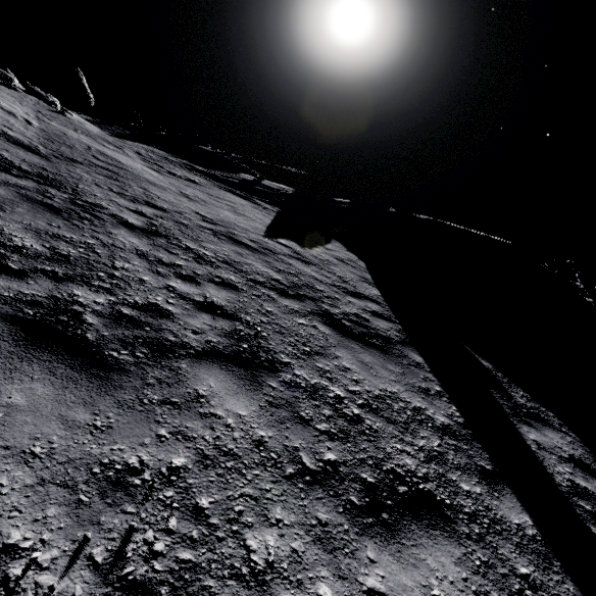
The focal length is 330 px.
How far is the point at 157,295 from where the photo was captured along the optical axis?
439 cm

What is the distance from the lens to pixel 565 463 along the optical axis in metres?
4.52

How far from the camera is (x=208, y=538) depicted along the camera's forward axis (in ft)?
6.46

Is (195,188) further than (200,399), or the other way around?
(195,188)

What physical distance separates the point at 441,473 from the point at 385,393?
3.89 ft

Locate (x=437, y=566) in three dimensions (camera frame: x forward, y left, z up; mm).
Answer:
(2364, -1027, -1983)

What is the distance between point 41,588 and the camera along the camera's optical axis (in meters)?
1.52

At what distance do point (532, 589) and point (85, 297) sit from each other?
4965 millimetres

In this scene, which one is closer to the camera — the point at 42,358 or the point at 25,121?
the point at 42,358

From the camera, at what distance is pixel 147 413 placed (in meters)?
2.61

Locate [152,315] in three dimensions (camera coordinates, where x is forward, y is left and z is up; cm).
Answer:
(391, 173, -21)

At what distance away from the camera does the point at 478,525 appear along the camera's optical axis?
2878 millimetres

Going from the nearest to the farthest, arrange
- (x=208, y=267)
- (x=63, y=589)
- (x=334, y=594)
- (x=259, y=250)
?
(x=63, y=589), (x=334, y=594), (x=208, y=267), (x=259, y=250)

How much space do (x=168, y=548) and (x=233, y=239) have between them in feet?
24.0

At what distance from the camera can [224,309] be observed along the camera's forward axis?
4.75 m

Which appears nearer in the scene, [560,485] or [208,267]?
[560,485]

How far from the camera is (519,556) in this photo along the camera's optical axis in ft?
8.98

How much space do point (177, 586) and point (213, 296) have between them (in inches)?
146

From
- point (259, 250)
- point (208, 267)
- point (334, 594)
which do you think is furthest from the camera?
point (259, 250)

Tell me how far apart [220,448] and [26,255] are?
3511 millimetres

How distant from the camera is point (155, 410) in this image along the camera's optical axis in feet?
8.76

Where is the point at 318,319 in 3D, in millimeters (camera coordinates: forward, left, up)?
(5779, -371, -390)

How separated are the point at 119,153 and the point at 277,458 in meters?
15.2
